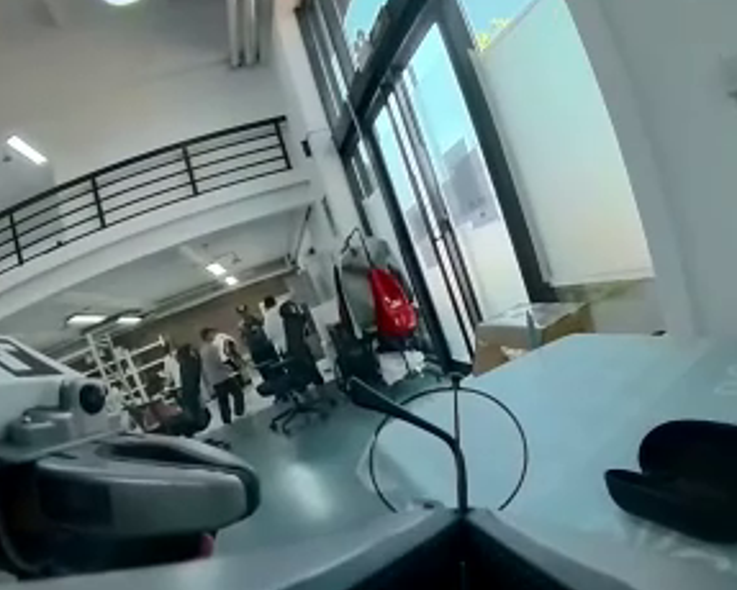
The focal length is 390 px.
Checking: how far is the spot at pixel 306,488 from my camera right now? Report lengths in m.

Close to 2.42 m.

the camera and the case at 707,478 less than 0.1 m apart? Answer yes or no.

No

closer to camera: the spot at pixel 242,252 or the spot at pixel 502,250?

The spot at pixel 502,250, I think.

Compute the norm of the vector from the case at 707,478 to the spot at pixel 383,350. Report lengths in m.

My estimate is 3.09 m.

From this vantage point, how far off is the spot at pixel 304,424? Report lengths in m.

Roughly 3.75 m.

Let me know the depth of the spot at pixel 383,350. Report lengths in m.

About 3.32 m from the camera.

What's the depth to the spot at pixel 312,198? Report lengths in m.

It's about 5.03 m away.

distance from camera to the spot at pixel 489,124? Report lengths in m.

1.84 m.

